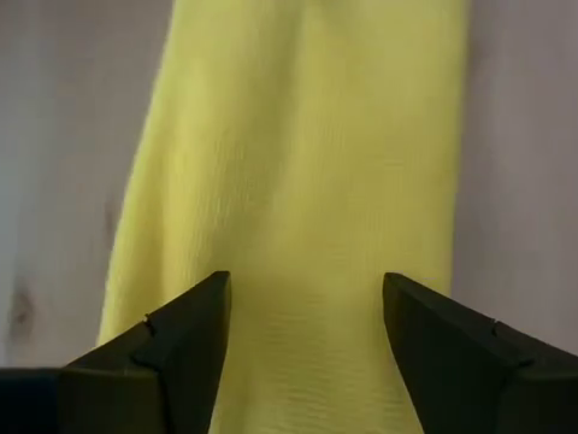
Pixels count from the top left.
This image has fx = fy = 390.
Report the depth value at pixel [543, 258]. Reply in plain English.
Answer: Roughly 13.0 cm.
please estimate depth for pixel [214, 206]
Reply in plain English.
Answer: 11.6 cm from the camera.
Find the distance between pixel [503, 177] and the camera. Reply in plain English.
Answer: It's 13.5 cm away.
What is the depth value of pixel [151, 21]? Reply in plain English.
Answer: Estimated at 14.3 cm.
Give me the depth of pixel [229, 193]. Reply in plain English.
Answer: Around 11.7 cm.
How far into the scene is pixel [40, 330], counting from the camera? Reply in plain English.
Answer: Depth: 11.9 cm.
